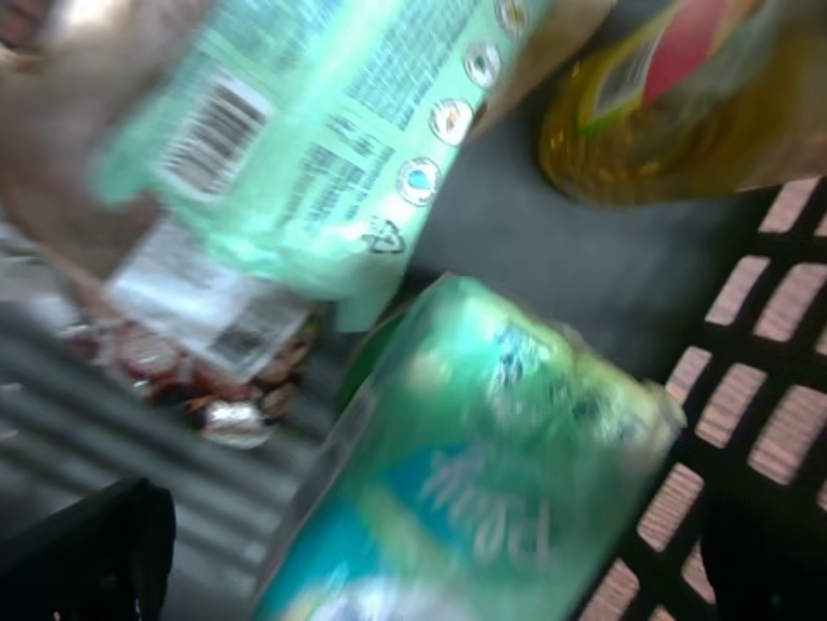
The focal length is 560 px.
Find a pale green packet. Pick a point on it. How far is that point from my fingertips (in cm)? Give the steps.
Where the fingertips would meet: at (426, 510), depth ~ 9.5 cm
Pale green packet: at (290, 144), depth ~ 14.2 cm
Ahead = object depth - fingertip depth = 14.2 - 9.5 = 4.7 cm
Right of the fingertips ~ -3.5 cm
Down from the fingertips ~ -7.6 cm
Straight-line distance = sqrt(ahead**2 + right**2 + down**2) = sqrt(4.7**2 + (-3.5)**2 + (-7.6)**2) = 9.6 cm
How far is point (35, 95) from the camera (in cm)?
14.7
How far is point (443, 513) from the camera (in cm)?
9.5
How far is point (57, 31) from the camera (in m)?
0.151
